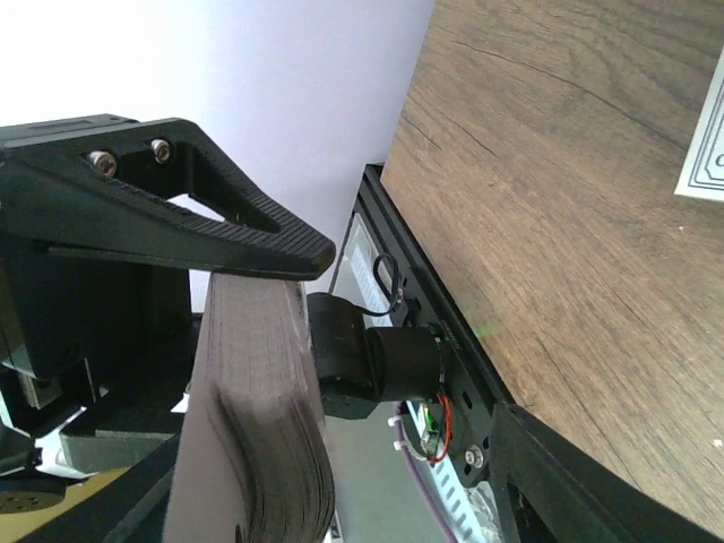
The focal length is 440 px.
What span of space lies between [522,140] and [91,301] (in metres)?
0.279

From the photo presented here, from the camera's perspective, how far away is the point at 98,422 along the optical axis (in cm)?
14.3

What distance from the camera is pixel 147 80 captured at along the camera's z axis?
46.8 cm

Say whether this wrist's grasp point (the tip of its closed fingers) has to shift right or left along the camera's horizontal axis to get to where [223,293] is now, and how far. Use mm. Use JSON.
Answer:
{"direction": "left", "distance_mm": 33}

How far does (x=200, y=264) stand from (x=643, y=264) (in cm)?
21.3

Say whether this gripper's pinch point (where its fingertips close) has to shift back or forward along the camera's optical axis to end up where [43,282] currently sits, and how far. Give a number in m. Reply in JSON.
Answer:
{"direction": "forward", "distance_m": 0.027}

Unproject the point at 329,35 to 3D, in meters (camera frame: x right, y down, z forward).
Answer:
(-0.033, -0.260, 0.484)

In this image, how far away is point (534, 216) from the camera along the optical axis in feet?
0.963

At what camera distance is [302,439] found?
7.9 cm

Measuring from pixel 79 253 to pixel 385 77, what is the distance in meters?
0.488

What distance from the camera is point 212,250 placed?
0.108 metres

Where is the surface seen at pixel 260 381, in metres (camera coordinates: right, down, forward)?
(-0.018, 0.020, 0.079)

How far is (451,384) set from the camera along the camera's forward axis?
14.00 inches

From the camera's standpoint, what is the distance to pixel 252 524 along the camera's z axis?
0.084 meters

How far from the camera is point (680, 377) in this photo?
0.201 meters

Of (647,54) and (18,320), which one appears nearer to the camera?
(18,320)

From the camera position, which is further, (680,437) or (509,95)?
(509,95)

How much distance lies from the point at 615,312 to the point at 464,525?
0.216m

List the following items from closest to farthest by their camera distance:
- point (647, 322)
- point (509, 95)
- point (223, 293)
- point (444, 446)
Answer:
point (223, 293) < point (647, 322) < point (509, 95) < point (444, 446)

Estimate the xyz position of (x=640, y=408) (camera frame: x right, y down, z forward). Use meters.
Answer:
(0.140, 0.068, 0.217)

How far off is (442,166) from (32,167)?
350 millimetres

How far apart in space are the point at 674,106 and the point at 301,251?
8.08 inches

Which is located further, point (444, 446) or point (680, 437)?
point (444, 446)

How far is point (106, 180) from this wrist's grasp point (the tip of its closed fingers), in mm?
85

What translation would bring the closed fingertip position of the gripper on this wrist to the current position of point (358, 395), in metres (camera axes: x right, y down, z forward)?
(-0.003, 0.054, 0.219)

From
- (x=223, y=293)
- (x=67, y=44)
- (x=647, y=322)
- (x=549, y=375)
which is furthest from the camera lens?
(x=67, y=44)

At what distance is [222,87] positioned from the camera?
1.613 ft
